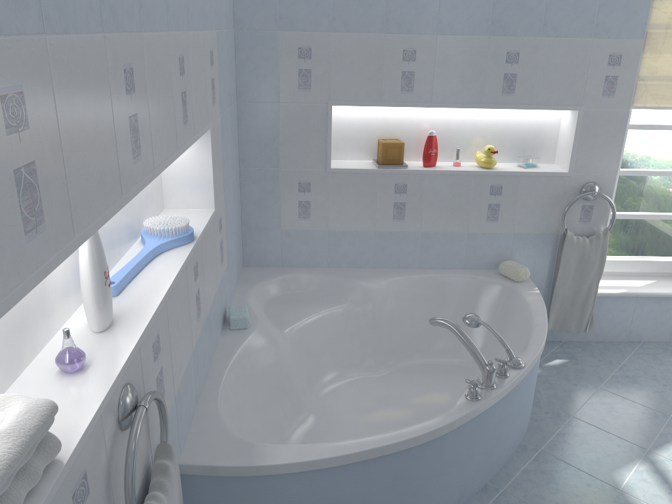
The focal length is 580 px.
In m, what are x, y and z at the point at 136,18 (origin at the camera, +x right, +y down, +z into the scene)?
(-0.45, -0.52, 1.31)

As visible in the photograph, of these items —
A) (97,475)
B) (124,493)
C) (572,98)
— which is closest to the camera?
(97,475)

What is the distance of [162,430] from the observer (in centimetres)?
144

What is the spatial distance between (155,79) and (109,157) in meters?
0.40

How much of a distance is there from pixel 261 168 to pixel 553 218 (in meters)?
1.58

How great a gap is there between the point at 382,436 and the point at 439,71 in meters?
1.80

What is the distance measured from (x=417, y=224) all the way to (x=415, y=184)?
0.73ft

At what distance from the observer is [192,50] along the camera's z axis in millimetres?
1880

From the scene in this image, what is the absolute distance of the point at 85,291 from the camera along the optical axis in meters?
1.31

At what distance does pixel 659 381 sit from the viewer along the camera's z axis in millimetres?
3041

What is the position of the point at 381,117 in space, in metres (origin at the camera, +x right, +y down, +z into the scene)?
(0.24, -0.72, 3.12)

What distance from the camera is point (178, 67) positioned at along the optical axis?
67.0 inches

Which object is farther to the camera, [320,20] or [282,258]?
[282,258]

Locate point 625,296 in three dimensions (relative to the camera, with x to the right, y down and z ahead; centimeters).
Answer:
(163, 25, 328)

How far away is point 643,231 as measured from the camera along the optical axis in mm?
3397

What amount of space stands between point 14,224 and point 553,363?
2.96m

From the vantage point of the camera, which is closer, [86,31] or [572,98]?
[86,31]

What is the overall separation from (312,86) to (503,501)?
6.66ft

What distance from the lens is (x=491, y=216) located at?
3127 millimetres

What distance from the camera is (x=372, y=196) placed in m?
3.07

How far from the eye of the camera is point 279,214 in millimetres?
3098

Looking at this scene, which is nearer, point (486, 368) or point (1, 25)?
point (1, 25)

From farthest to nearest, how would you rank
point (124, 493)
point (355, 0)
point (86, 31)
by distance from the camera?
point (355, 0)
point (124, 493)
point (86, 31)
